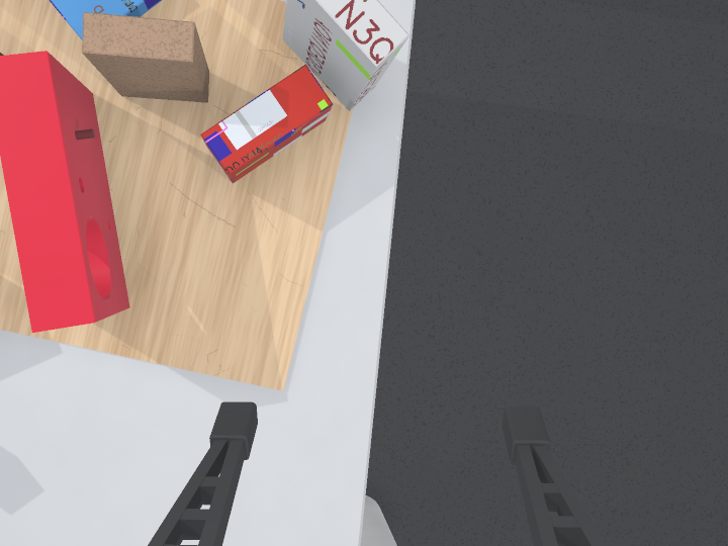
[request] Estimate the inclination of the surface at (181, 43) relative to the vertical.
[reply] 90°.
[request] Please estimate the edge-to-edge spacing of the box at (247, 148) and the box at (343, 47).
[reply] 0.5 inches.
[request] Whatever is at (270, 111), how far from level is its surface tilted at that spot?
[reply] 0°.
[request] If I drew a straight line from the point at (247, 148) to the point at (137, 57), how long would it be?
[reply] 3.2 inches.
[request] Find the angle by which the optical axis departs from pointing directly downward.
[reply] 8°.
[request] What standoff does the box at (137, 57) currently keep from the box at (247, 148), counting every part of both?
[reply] 0.9 inches.
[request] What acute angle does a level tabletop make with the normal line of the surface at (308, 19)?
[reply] 0°.
